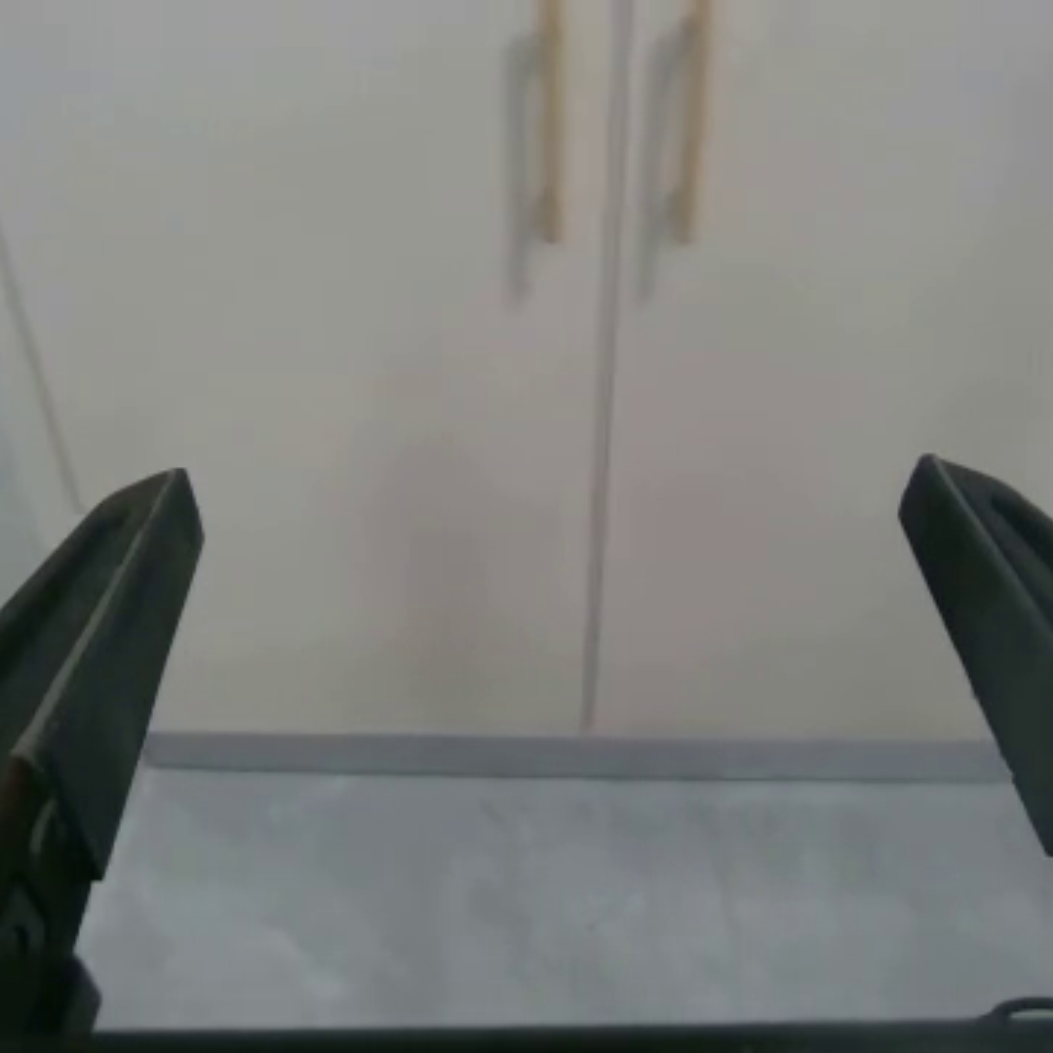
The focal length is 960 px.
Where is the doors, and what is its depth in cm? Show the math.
Pixel: (428, 381)
Edges: (45, 367), (595, 367)
Size in the image = 595 - 45 = 550 px
True size: about 39.2 cm
Depth = focal length * true size / size in the image = 960 * 39.2 / 550 = 68.4 cm
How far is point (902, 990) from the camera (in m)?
0.776
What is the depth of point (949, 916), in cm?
83.0
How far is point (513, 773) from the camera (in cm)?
94.6
